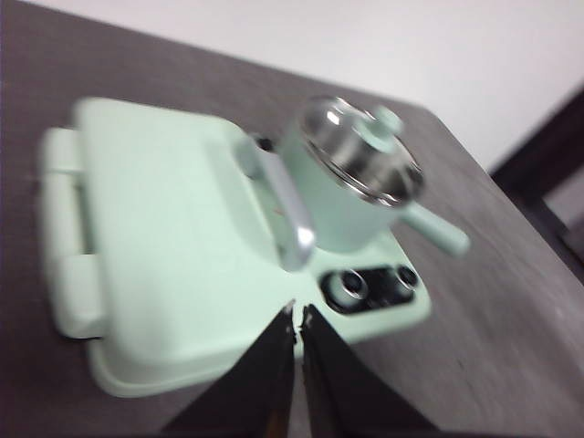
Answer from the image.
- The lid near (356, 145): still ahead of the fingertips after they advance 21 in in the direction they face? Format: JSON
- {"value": false}
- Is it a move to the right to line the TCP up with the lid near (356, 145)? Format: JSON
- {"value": true}
